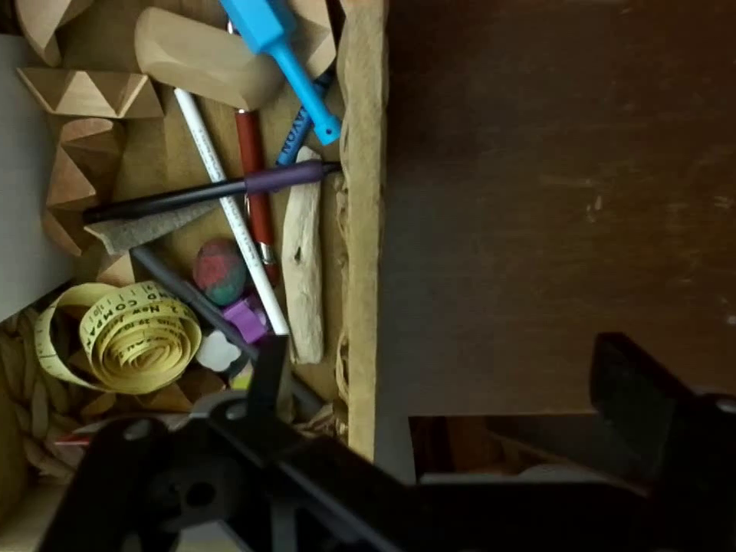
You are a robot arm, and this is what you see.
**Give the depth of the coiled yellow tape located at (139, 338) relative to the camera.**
285mm

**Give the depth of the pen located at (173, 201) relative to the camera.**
277mm

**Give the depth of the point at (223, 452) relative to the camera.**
108mm

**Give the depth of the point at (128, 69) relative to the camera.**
272mm

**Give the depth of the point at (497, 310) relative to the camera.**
322mm

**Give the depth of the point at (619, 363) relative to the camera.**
147mm

